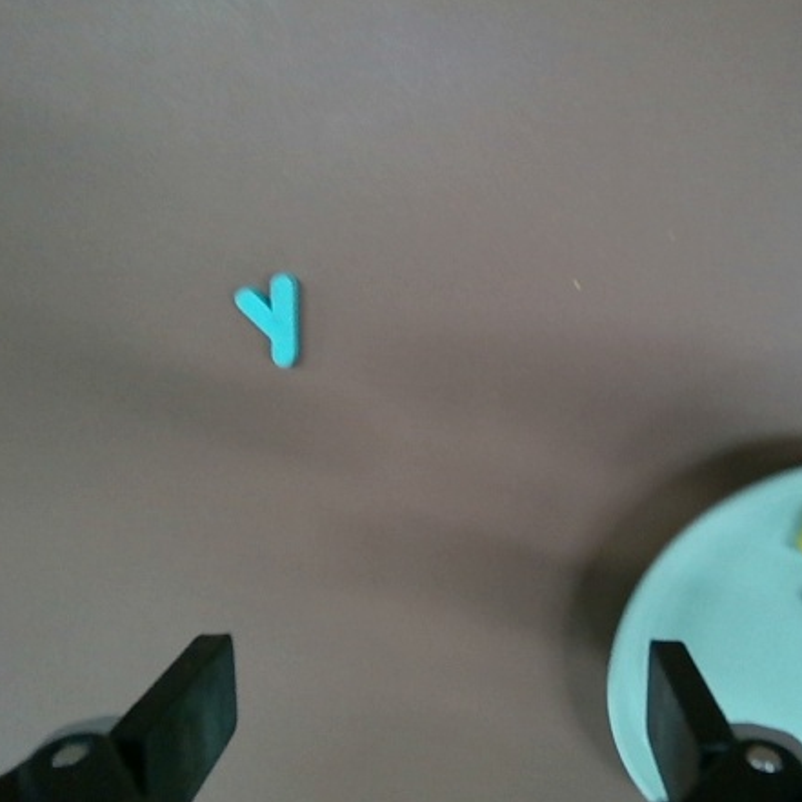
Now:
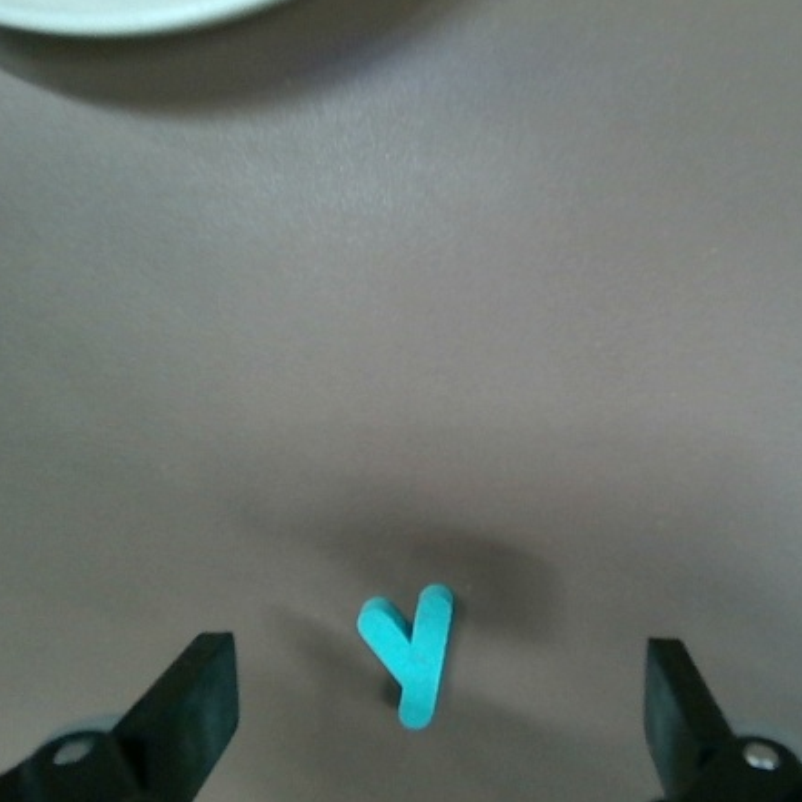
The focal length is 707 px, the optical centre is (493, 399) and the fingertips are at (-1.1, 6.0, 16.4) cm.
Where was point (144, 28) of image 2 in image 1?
out of view
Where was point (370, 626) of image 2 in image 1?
[244, 302]
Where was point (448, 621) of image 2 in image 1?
[294, 295]
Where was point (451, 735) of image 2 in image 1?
[314, 373]
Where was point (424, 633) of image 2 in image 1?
[279, 303]
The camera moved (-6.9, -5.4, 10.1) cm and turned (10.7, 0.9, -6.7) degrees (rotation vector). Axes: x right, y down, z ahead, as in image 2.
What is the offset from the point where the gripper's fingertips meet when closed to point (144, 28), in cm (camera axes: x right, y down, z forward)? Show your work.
Match in image 1: out of view, so can't triangulate
Depth ≈ 15.0 cm
Right of the camera ≈ -7.5 cm
Down from the camera ≈ -8.0 cm
From the fingertips = (right, down, depth) - fingertips = (-7.5, -8.0, 15.0) - (-1.1, 6.0, 16.4) = (-6.4, -14.0, -1.4) cm
If I closed now, would that point be between the fingertips? no
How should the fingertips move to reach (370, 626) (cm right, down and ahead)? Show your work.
Match in image 1: (244, 302)
Lens distortion: small
With the camera's turn undone = (244, 302) rotated by (-10.7, -0.9, 6.7) degrees = (240, 405)
Shift in y = 405 - 626 = -221 px
Pixels from centre = 405 - 399 = 6 px
Depth = (focal length · move down - pixels from centre · move ahead) / shift = (707 · (-5.4) - 6 · 10.1) / (-221) = (-3817.8 - 60.6) / (-221) = -3878.4 / (-221) = 17.5 cm
Right of the camera = (x - centre x) · depth / focal length = (370 - 493) · 17.5 / 707 = -3.0 cm
Down from the camera = (y - centre y) · depth / focal length = (626 - 399) · 17.5 / 707 = 5.6 cm
From the fingertips = (right, down, depth) - fingertips = (-3.0, 5.6, 17.5) - (-1.1, 6.0, 16.4) = (-1.9, -0.4, 1.1) cm
If I closed now, would that point be between the fingertips? maybe
